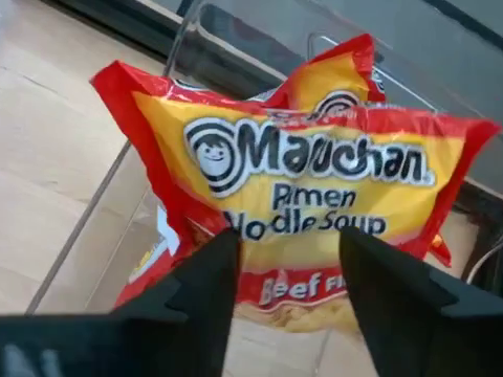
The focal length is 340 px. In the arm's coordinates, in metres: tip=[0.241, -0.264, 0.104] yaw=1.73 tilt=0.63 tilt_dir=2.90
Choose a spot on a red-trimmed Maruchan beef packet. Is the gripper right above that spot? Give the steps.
Red-trimmed Maruchan beef packet: at (289, 189)
Going straight down, the gripper lands at: (289, 246)
Error right in the image ≈ -0.003 m
Error up in the image ≈ 0.018 m
Image right, in the arm's axes = (cos(yaw), sin(yaw)) = (cos(1.73), sin(1.73)) = (-0.159, 0.987)
Image up, in the arm's axes = (-sin(yaw), cos(yaw)) = (-0.987, -0.159)
Move = error right × image right + error up × image up = -0.003 × (-0.159, 0.987) + 0.018 × (-0.987, -0.159) = (-0.017, -0.006) m
New position = tip + move = (0.241, -0.264) + (-0.017, -0.006) = (0.224, -0.270) m
Distance to move = √((-0.017)² + (-0.006)²) = 0.018 m
Lined up (within 0.02 m)? 0.018 < 0.02, so yes
